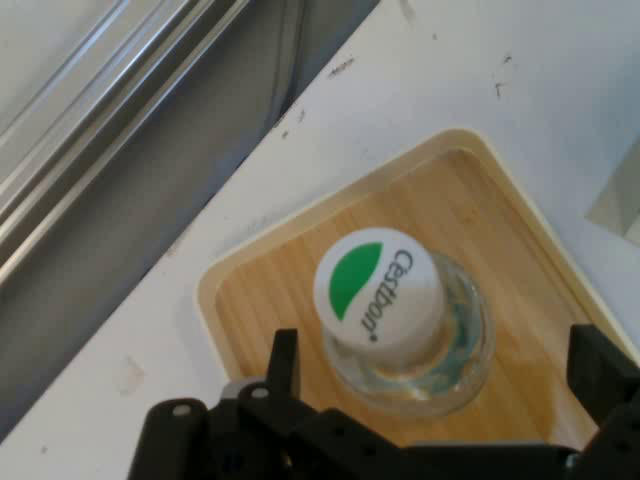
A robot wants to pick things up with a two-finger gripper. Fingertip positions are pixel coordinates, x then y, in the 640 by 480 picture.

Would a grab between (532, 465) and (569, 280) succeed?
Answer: No

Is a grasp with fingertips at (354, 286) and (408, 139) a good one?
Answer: No

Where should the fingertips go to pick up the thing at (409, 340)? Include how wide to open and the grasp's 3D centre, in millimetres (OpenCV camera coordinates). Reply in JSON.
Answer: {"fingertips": [[338, 400], [469, 249]], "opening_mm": 57, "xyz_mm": [24, 24, 173]}

